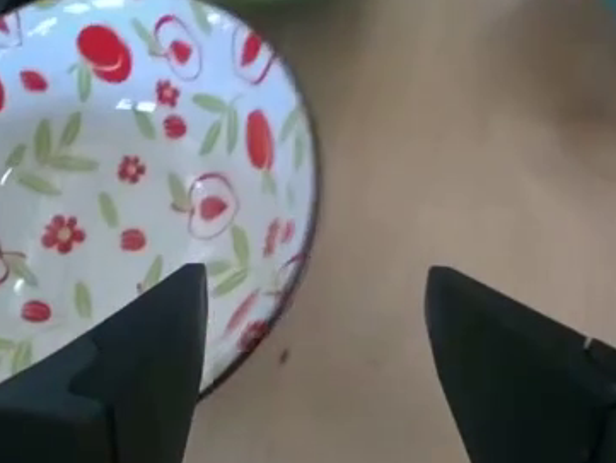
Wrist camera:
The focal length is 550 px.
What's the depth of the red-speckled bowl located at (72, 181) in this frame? Close to 18.7 centimetres.
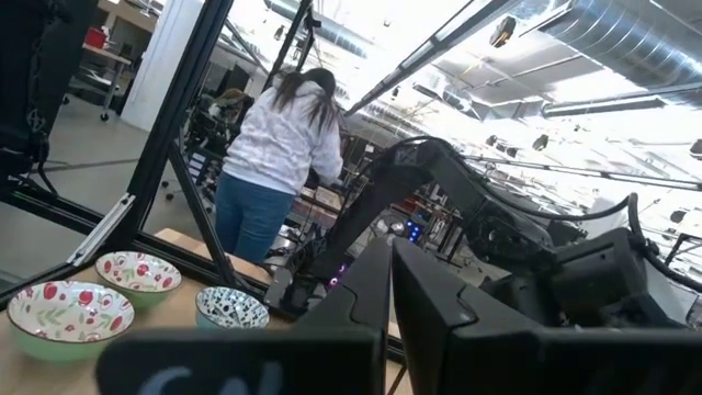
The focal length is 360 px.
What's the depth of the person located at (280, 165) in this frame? Close to 141.8 centimetres.
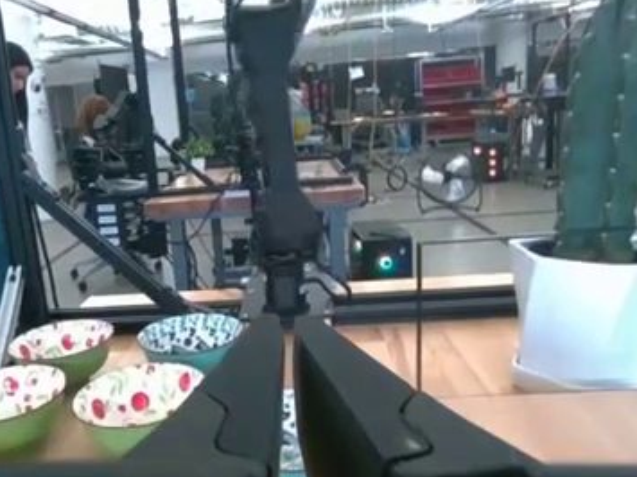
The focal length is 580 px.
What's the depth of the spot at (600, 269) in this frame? Close to 52.9 centimetres.
